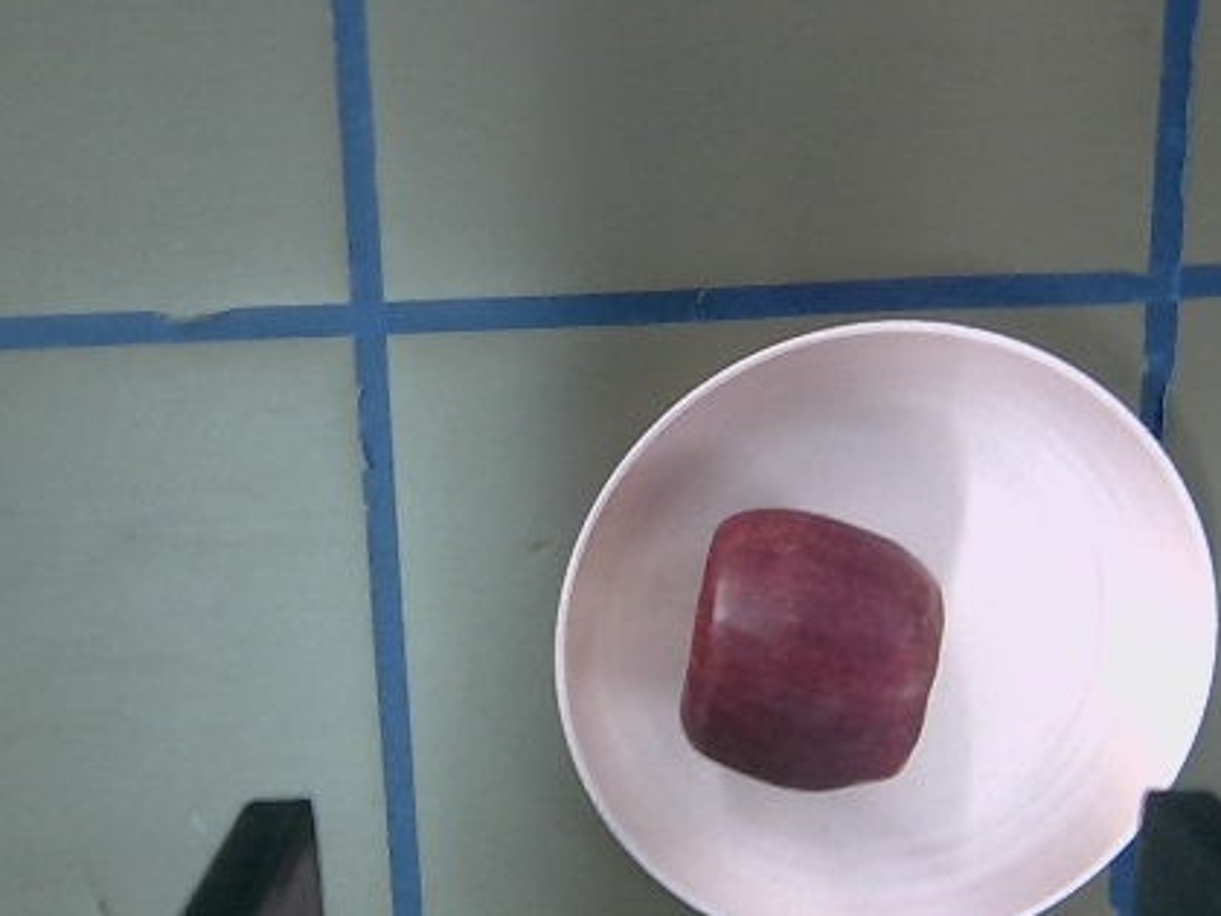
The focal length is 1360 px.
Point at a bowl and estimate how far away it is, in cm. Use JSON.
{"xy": [954, 440], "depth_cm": 41.3}
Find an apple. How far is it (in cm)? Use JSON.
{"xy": [818, 623], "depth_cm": 35.6}
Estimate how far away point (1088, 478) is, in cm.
41.1
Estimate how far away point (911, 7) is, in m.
0.393
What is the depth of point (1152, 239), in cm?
40.8
